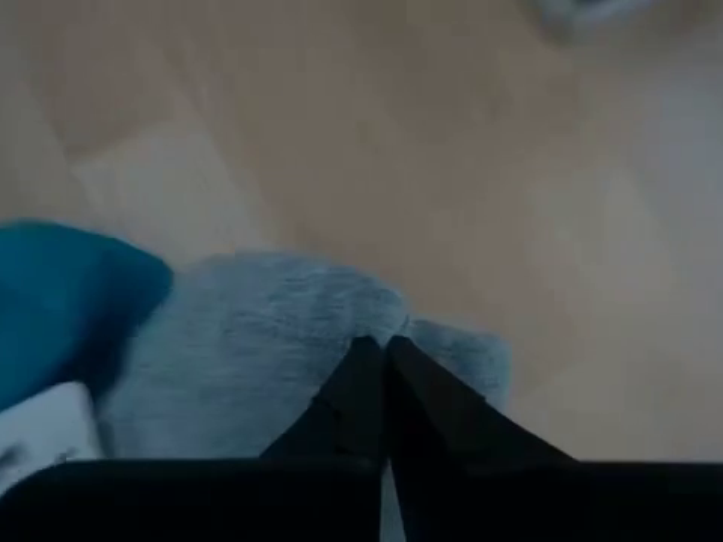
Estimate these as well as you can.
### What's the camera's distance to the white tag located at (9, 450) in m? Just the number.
0.106

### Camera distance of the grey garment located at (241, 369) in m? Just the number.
0.128

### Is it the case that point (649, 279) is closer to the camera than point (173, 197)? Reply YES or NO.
NO

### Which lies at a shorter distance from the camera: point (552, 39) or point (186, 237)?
point (186, 237)

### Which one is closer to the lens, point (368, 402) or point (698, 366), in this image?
point (368, 402)

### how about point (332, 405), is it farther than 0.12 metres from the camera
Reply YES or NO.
NO

